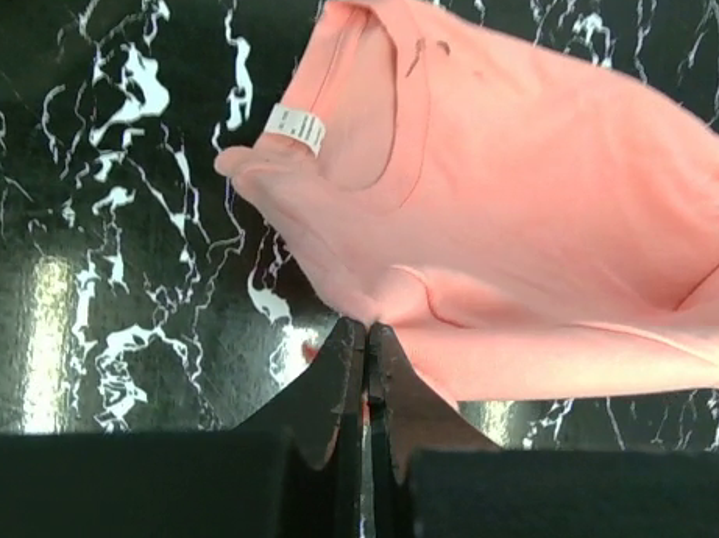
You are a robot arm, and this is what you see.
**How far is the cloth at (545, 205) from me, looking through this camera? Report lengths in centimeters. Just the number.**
37.9

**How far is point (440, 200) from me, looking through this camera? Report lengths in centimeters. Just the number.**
35.7

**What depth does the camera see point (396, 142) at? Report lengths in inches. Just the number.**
13.7

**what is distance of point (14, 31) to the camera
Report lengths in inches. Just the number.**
12.4

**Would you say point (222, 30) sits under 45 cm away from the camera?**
yes

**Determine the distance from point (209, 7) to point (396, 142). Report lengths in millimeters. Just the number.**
132

